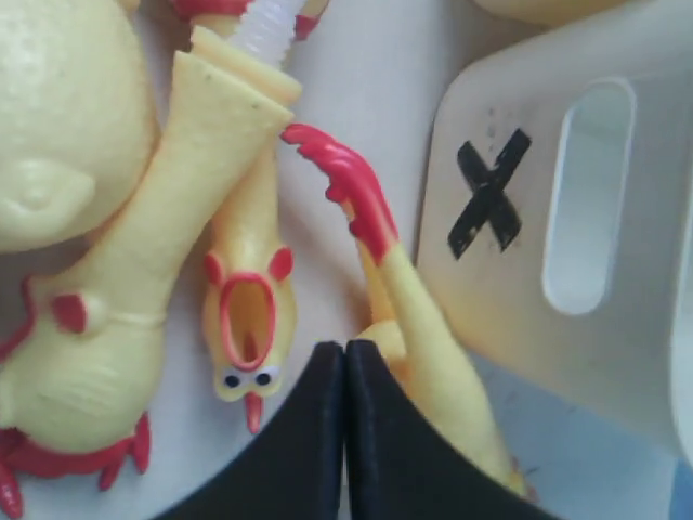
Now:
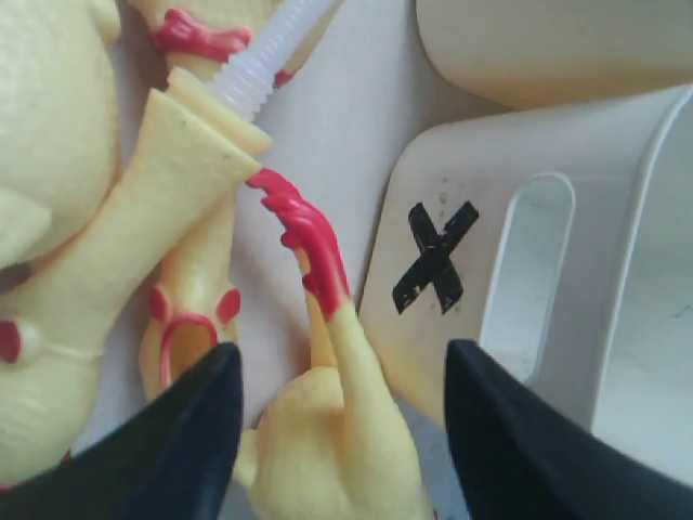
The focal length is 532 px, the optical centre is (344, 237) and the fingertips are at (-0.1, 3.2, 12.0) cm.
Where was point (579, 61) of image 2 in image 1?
out of view
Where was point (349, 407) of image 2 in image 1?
[410, 351]
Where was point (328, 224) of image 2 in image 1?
[368, 166]
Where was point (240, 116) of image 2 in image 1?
[265, 64]
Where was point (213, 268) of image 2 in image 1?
[261, 227]
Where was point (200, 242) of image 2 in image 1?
[246, 203]
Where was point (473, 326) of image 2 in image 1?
[535, 260]
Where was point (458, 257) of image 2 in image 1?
[513, 189]
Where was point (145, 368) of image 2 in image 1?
[208, 331]
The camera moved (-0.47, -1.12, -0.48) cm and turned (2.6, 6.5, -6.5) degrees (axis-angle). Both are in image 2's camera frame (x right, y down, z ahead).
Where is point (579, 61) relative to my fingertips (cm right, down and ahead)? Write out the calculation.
Same point in image 1: out of view, so can't triangulate
Depth by eye ≈ 22.9 cm
Right of the camera = (x − centre x) × depth ÷ focal length = (579 − 344) × 22.9 ÷ 532 = 10.1 cm
Down from the camera = (y − centre y) × depth ÷ focal length = (61 − 237) × 22.9 ÷ 532 = -7.6 cm
Offset = (right, down, depth) − fingertips = (10.1, -7.6, 22.9) − (-0.1, 3.2, 12.0) = (10.2, -10.8, 10.9) cm
Between the fingers? no
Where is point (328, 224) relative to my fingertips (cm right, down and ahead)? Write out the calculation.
Same point in image 1: (368, 166)
Lens distortion: small
Corrected for the turn = (368, 166) rotated by (-2.6, -6.5, 6.5) degrees = (314, 190)
Parallax in y = 190 − 224 = -34 px
Pixels from centre = 190 − 237 = -47 px
Depth = (focal length × move down − pixels from centre × move ahead) ÷ parallax = (532 × (-1.12) − (-47) × (-0.48)) ÷ (-34) = (-595.84 − 22.56) ÷ (-34) = -618.4 ÷ (-34) = 18.2 cm
Right of the camera = (x − centre x) × depth ÷ focal length = (328 − 344) × 18.2 ÷ 532 = -0.5 cm
Down from the camera = (y − centre y) × depth ÷ focal length = (224 − 237) × 18.2 ÷ 532 = -0.4 cm
Offset = (right, down, depth) − fingertips = (-0.5, -0.4, 18.2) − (-0.1, 3.2, 12.0) = (-0.4, -3.6, 6.2) cm
Between the fingers? no
